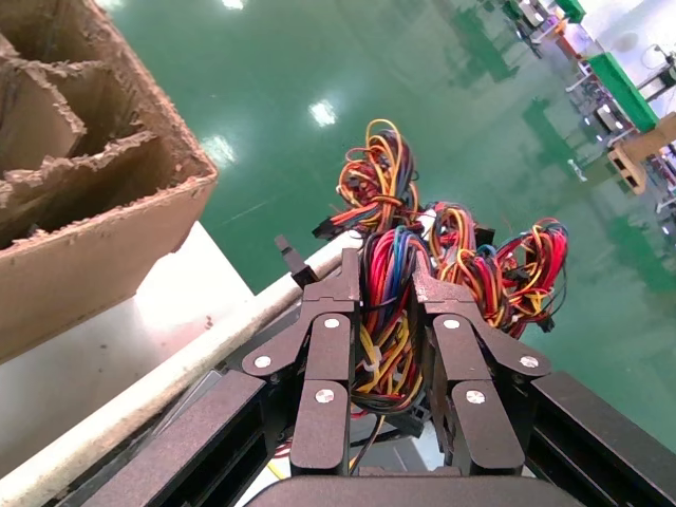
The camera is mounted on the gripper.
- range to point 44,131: 40.5 centimeters
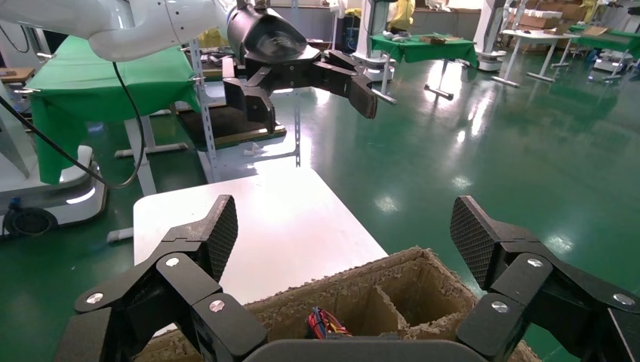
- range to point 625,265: 170.1 centimeters
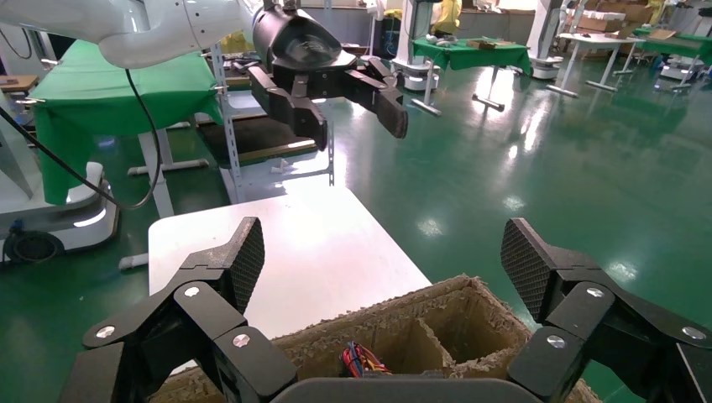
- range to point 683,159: 283.5 centimeters
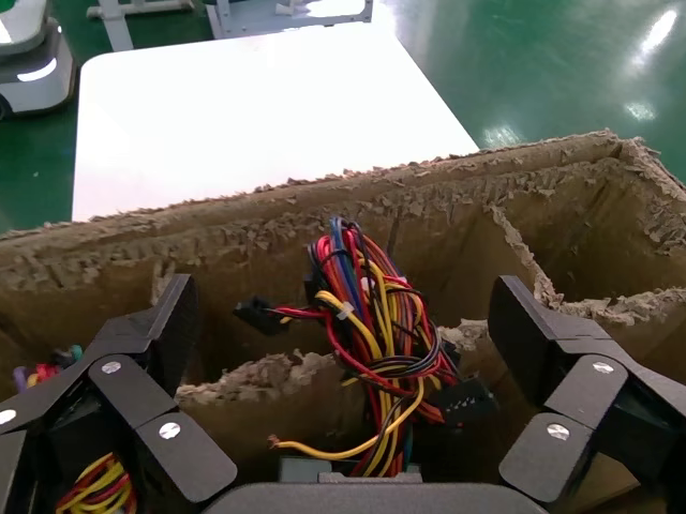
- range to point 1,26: 157.0 centimeters
